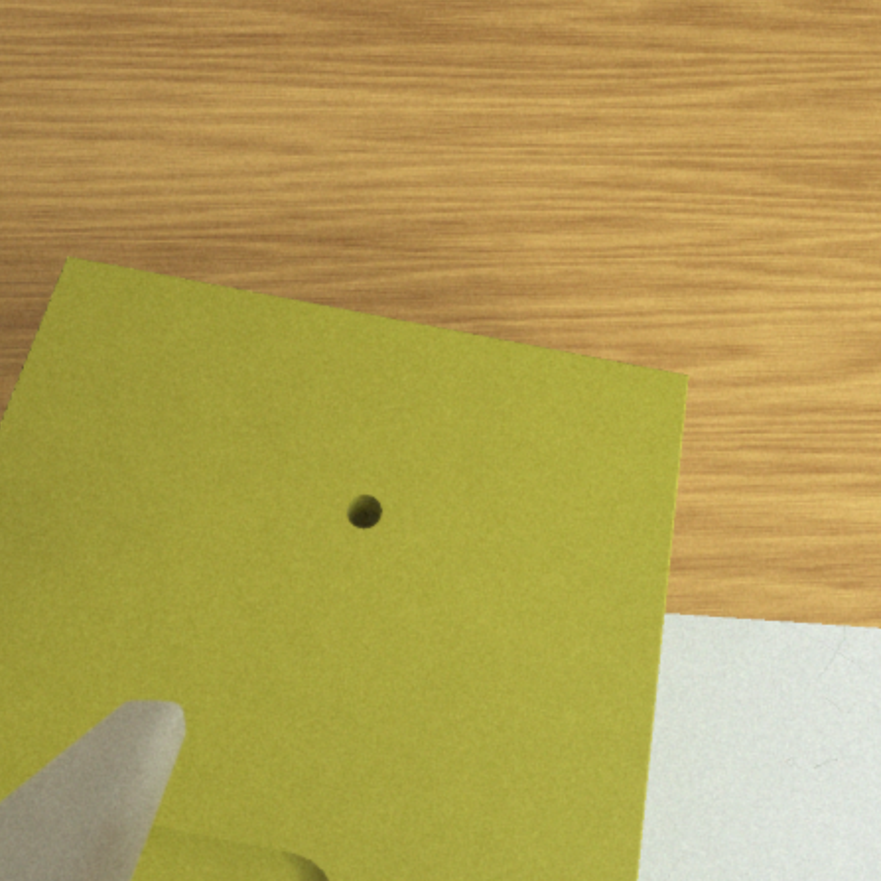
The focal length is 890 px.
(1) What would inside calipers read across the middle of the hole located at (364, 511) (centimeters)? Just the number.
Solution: 0.8
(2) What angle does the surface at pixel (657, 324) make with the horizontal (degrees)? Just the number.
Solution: 0
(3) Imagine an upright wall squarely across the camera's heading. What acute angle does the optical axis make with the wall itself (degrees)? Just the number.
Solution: 19
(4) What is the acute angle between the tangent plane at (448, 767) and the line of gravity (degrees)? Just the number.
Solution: 90
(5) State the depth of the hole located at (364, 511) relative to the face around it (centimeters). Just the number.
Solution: 1.4
